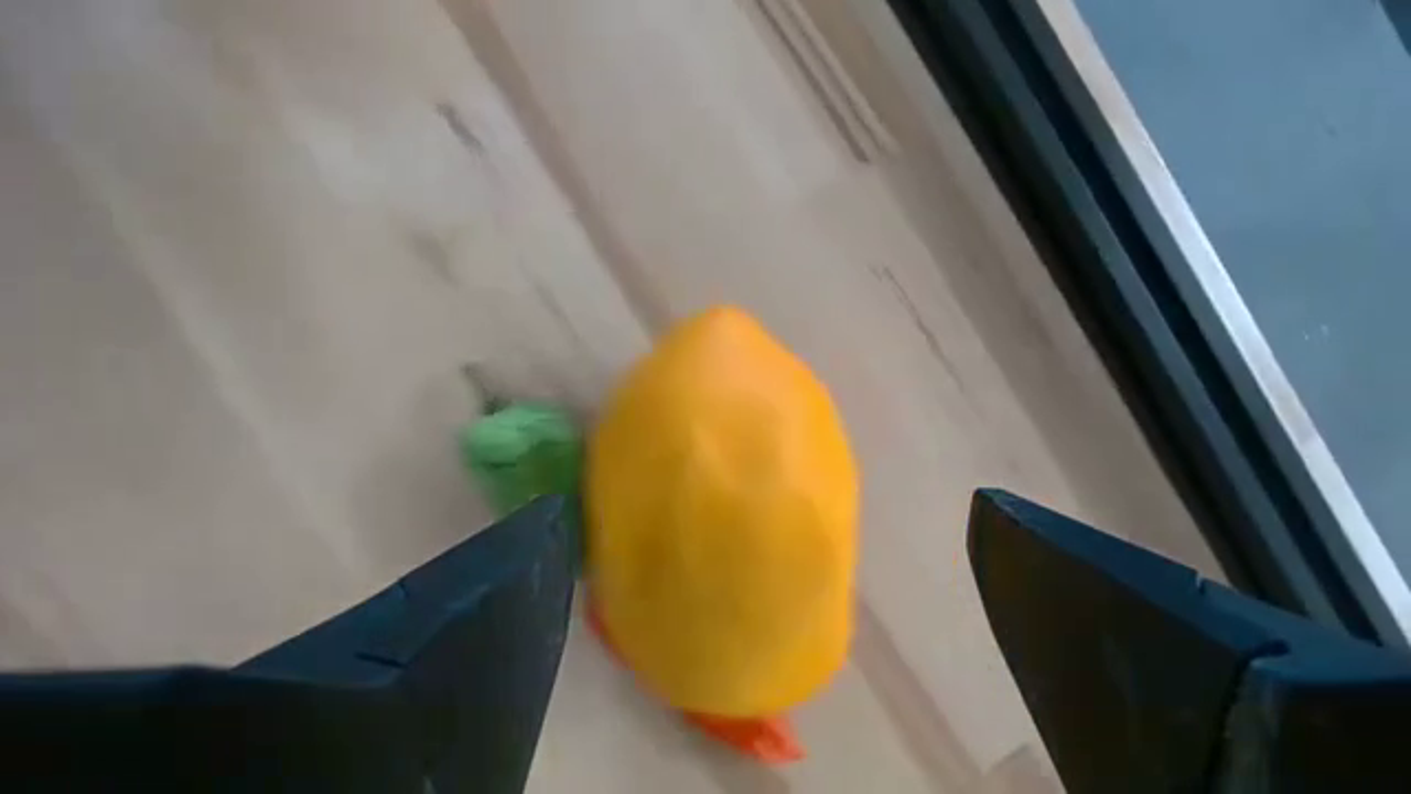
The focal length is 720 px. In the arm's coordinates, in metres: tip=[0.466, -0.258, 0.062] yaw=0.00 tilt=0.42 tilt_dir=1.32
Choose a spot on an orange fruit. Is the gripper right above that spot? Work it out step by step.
Orange fruit: pixel (722, 512)
Spot straight below the gripper: (773, 514)
Gap right in the image ≈ -0.008 m
Gap up in the image ≈ 0.000 m
Image right, in the arm's axes = (cos(yaw), sin(yaw)) = (cos(0.00), sin(0.00)) = (1.000, 0.000)
Image up, in the arm's axes = (-sin(yaw), cos(yaw)) = (0.000, 1.000)
Move = gap right × image right + gap up × image up = -0.008 × (1.000, 0.000) + 0.000 × (0.000, 1.000) = (-0.008, 0.000) m
Target = tip + move = (0.466, -0.258) + (-0.008, 0.000) = (0.458, -0.258) m
Length of the move = √((-0.008)² + 0.000²) = 0.008 m
Lined up (within 0.02 m)? 0.008 < 0.02, so yes
